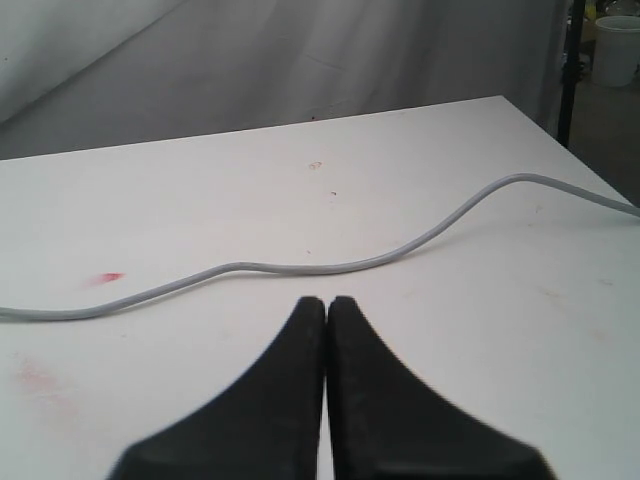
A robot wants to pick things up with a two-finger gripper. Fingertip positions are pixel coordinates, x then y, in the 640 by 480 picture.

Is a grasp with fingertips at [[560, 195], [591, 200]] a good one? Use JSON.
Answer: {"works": false, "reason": "too_narrow"}

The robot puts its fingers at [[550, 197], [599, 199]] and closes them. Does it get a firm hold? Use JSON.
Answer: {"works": false, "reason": "too_narrow"}

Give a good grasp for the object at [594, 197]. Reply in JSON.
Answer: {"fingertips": [[572, 213], [579, 184]]}

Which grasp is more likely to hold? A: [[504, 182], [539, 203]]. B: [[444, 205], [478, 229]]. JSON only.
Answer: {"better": "B", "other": "slips"}

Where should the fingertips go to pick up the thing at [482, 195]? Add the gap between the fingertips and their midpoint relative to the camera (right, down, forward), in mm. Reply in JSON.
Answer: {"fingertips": [[452, 209], [474, 223]], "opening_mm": 28, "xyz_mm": [132, -5, 454]}

